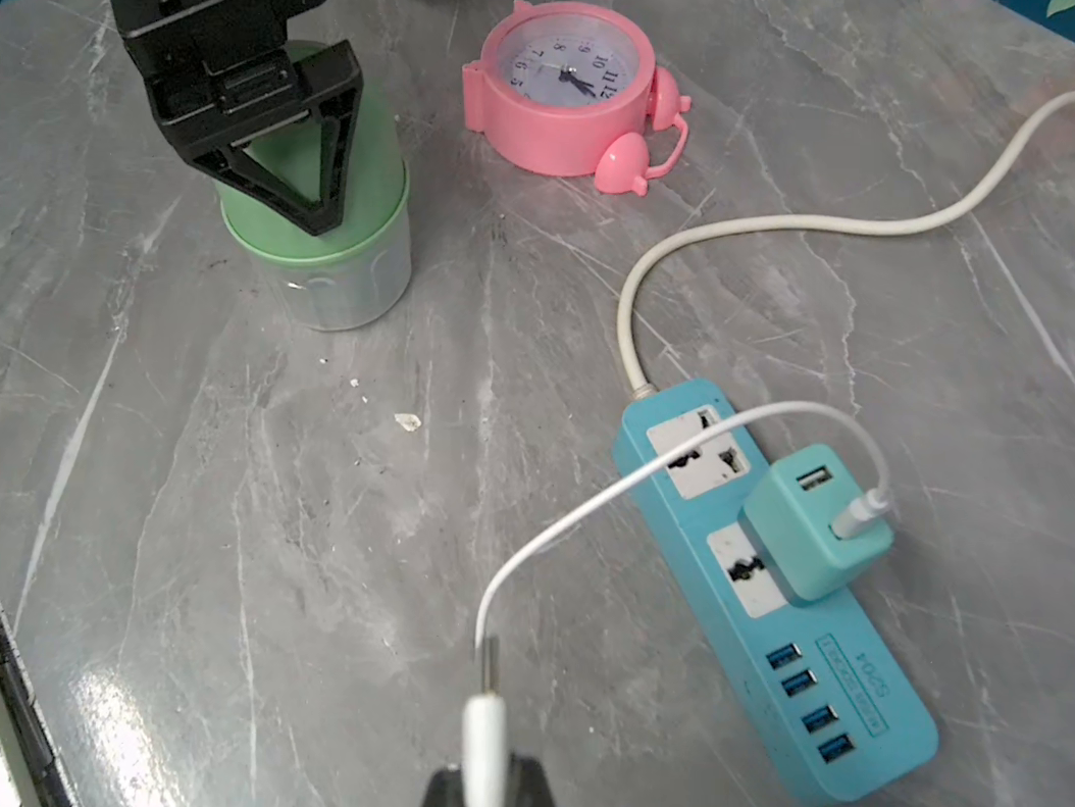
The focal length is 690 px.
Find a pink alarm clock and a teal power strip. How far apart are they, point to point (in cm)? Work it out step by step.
Pink alarm clock: pixel (568, 85), depth: about 41.4 cm
Teal power strip: pixel (826, 693), depth: about 24.7 cm
Offset in the image plane: about 28.6 cm
Depth offset = 41.4 - 24.7 = 16.7 cm
Straight-line distance = sqrt(offset in the image plane^2 + depth offset^2) = sqrt(28.6^2 + 16.7^2) = 33.1 cm
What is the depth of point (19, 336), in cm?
38.0
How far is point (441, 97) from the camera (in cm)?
46.2
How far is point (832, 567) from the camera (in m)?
0.23
